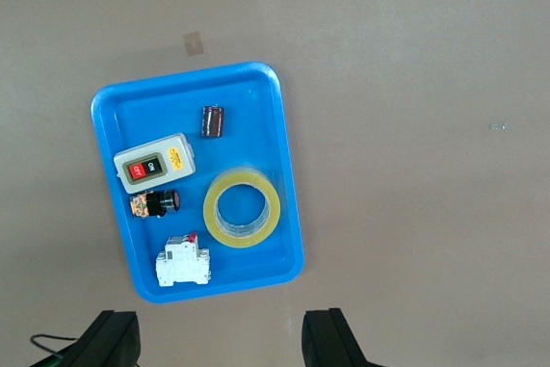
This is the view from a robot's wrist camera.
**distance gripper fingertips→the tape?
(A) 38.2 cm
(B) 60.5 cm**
A

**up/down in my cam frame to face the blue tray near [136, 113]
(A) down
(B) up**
B

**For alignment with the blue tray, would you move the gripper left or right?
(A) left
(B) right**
A

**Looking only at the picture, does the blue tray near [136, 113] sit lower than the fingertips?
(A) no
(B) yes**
A

